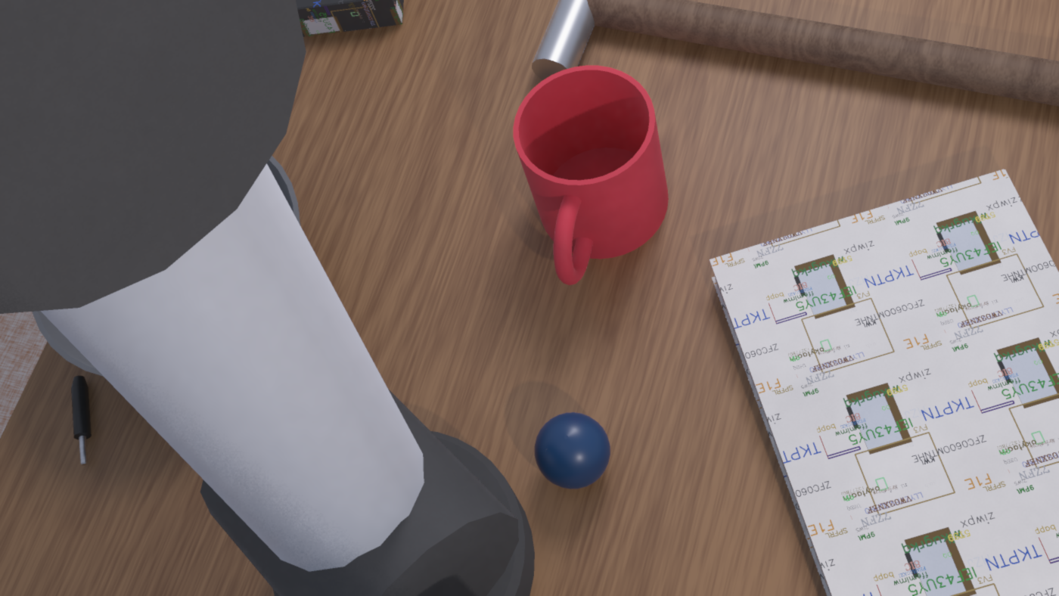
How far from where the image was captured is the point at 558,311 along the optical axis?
2.385ft

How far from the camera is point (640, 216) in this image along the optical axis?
71.1 centimetres

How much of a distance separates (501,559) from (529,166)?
20.9 centimetres

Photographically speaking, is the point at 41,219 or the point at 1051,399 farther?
the point at 1051,399

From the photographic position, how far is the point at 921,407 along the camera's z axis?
64.0 centimetres

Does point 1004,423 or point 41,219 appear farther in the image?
point 1004,423

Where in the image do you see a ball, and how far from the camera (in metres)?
(572, 450), 0.646 metres

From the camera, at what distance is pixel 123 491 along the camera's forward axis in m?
0.726

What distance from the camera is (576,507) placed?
2.207 feet

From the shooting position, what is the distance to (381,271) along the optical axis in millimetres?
761

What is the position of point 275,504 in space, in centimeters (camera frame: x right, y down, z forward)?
(-9.4, 7.6, 47.1)

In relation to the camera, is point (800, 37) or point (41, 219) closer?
point (41, 219)

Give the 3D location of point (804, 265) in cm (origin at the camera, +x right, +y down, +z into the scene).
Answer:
(14.8, -1.7, 68.7)

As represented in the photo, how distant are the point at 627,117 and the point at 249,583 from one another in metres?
0.333

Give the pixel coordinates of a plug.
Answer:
(81, 415)

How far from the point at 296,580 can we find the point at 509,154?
0.324 metres

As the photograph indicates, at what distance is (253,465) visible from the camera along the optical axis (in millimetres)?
438

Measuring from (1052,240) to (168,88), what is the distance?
552 mm

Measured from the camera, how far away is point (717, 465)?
2.194 feet
